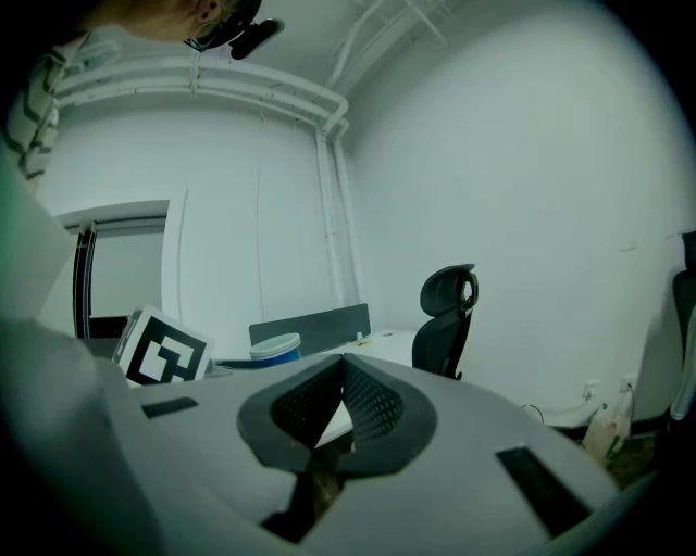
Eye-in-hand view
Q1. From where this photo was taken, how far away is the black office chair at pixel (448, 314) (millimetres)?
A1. 461 mm

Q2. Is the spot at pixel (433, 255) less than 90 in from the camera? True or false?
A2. true

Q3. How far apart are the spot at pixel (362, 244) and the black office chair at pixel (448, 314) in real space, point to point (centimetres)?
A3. 99.2 cm

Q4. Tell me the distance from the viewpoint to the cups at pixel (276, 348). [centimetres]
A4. 19.3 cm

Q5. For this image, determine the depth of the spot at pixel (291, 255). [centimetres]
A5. 108.7 cm

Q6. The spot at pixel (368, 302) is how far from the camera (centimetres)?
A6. 125.5 cm

